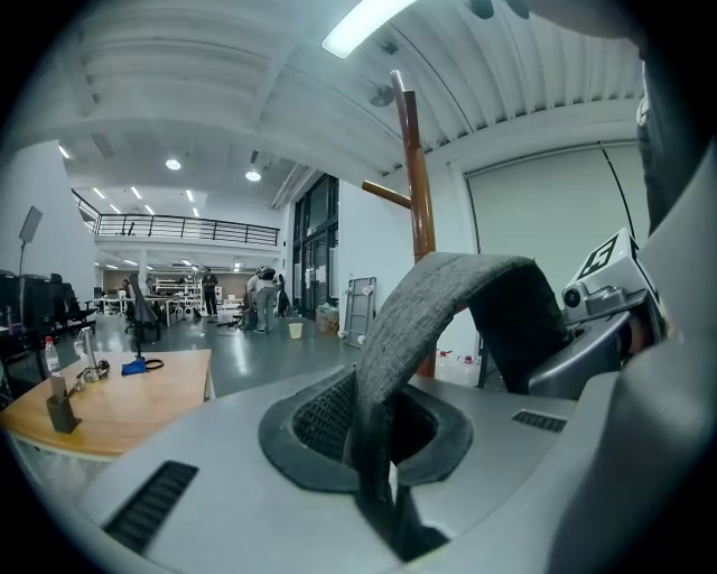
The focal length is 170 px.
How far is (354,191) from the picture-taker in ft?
9.94

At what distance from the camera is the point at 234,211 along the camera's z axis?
5.34m

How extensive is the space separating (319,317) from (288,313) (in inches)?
91.43

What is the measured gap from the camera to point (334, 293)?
13.012 ft

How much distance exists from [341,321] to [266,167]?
542.7 centimetres

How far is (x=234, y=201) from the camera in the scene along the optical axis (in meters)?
5.27

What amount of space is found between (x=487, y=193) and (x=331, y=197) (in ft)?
12.28

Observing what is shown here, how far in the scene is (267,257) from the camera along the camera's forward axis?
20.537ft

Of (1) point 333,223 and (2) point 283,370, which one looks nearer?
(2) point 283,370

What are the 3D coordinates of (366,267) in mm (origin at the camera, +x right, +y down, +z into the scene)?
(127, -276, 2744)

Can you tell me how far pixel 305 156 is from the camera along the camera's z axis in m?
1.55

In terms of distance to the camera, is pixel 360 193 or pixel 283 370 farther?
pixel 360 193

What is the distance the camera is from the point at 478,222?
1.66 metres

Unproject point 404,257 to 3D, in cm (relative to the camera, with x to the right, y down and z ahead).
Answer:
(61.4, -36.2, 220.8)

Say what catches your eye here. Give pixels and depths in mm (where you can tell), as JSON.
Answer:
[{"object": "grey strap", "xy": [448, 293]}, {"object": "people", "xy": [260, 295], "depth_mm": 3148}]

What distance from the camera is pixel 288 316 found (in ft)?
17.24

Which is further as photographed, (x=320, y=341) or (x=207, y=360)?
(x=320, y=341)

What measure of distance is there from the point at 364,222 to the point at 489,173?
1.97 m
